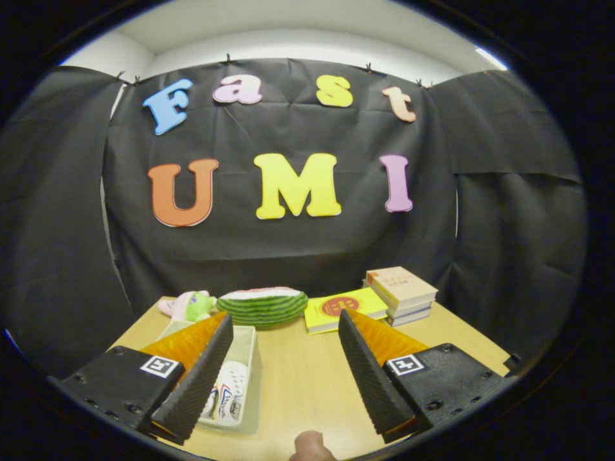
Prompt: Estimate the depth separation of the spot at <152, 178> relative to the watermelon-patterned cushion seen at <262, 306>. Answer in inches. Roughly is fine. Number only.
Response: 6

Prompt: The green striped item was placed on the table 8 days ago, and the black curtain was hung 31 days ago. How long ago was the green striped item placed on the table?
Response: 8 days ago

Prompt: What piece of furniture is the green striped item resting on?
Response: A wooden table

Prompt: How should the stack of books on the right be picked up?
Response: Support the stack from underneath and keep it level so the books don't slide off.

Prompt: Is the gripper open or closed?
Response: The gripper is open, with its two fingers apart.

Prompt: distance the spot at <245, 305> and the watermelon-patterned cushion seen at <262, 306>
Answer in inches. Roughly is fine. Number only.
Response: 2

